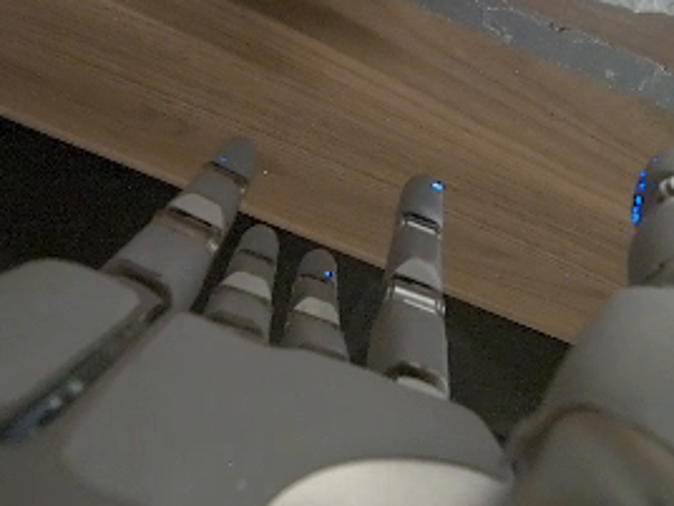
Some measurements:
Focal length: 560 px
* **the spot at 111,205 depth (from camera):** 45.7 cm
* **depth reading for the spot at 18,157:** 46.6 cm
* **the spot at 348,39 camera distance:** 25.8 cm
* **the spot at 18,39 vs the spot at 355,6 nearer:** the spot at 355,6
